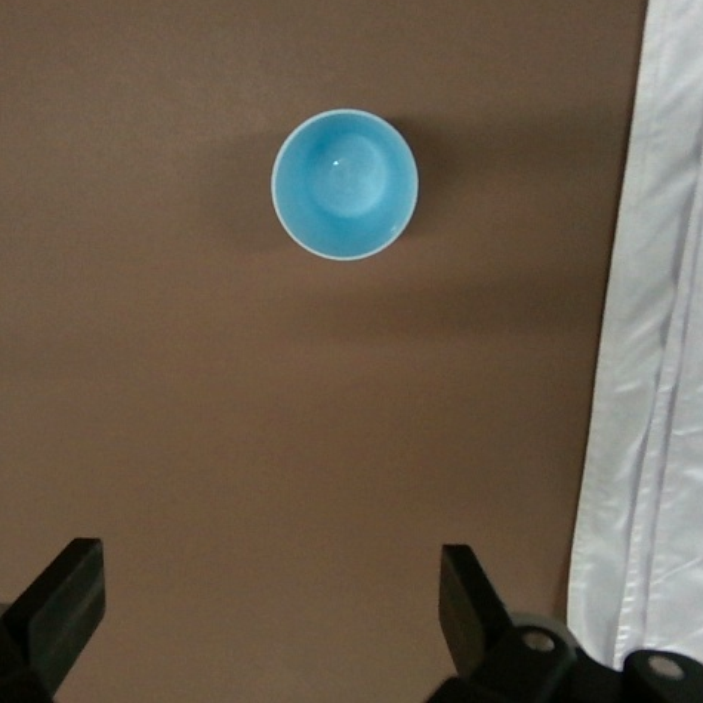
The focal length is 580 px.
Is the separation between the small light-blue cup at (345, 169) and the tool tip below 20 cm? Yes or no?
No

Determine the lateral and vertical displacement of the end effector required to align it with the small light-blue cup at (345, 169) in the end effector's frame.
Right: 3.3 cm / up: 16.0 cm

